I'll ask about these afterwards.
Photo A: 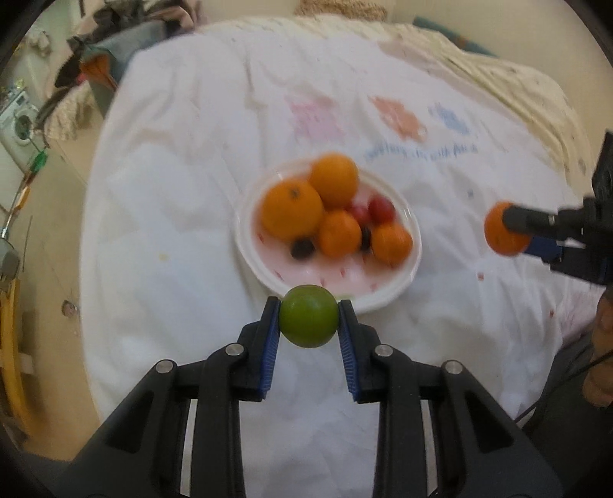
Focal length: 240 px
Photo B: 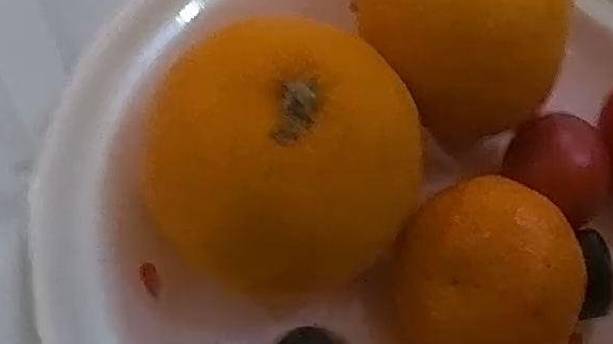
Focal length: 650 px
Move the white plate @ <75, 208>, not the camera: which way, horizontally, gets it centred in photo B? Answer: right
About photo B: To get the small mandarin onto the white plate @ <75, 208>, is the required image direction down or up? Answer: up
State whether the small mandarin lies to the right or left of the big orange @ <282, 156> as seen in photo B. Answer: right
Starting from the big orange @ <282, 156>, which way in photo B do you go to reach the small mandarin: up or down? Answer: down
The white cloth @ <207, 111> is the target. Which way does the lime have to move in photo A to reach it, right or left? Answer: left
